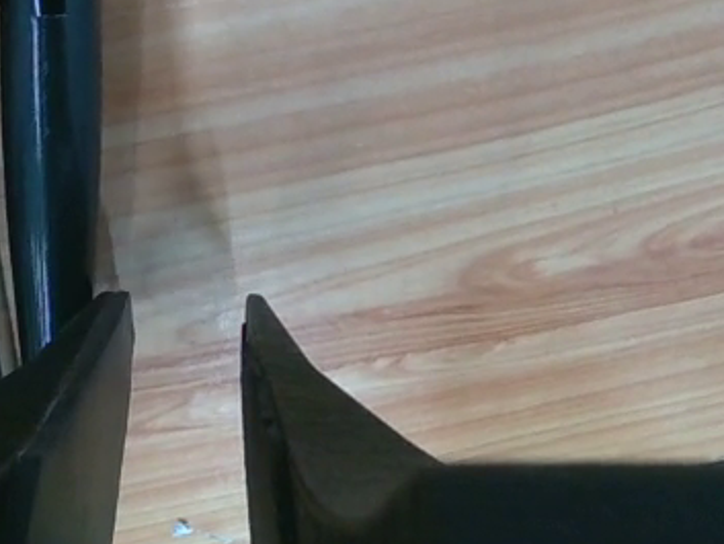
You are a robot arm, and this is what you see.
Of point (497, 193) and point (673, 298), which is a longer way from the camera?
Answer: point (673, 298)
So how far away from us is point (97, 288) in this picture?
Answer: 15.1 cm
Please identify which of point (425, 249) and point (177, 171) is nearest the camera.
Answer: point (177, 171)
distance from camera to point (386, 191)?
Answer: 15.9 cm
